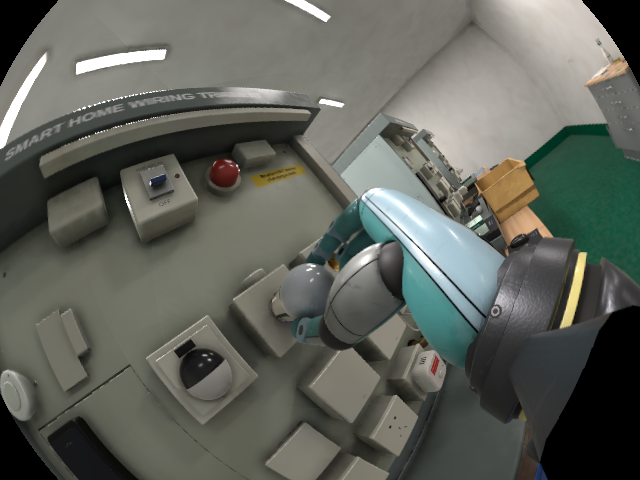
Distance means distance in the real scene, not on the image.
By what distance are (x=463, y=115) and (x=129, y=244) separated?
4.75m

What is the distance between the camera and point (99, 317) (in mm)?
142

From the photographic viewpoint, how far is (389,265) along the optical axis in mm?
84

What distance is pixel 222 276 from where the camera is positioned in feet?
0.88

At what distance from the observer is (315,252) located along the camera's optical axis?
0.680ft

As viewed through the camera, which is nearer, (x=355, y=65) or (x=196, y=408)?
(x=196, y=408)

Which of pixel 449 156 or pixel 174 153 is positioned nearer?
pixel 174 153

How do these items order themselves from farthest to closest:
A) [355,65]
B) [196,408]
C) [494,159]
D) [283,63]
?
1. [494,159]
2. [355,65]
3. [283,63]
4. [196,408]

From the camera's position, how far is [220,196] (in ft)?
1.06

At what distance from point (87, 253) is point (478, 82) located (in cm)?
501.6

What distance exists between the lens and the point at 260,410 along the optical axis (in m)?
0.20

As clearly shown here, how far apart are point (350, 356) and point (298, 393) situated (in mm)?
90

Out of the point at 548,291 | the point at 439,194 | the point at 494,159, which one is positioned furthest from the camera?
the point at 494,159

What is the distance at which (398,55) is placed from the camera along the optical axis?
228.8cm

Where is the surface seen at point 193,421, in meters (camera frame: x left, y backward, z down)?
(0.145, -0.151, 0.208)

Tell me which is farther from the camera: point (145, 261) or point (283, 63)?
point (283, 63)

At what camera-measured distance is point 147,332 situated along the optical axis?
6.91 inches

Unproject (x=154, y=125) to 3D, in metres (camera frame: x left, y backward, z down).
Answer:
(0.211, -0.187, -0.146)

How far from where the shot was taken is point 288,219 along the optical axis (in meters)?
0.38

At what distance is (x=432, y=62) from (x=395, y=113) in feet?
4.77

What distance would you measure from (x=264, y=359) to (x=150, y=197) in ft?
0.82

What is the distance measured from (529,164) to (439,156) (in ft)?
8.82

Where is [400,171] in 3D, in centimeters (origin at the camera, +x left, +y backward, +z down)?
(-38.6, -94.1, -32.9)
